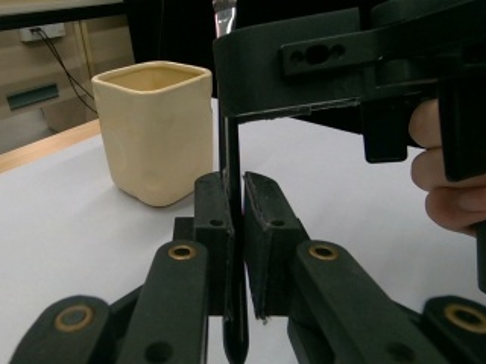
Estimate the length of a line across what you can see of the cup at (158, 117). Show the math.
Actual span ≈ 13.2 cm
Endpoints: (148, 63), (175, 200)
Span in the image = sqrt((175 - 148)^2 + (200 - 63)^2) = 140 px
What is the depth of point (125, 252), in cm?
25.4
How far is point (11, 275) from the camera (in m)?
0.238
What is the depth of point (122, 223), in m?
0.283
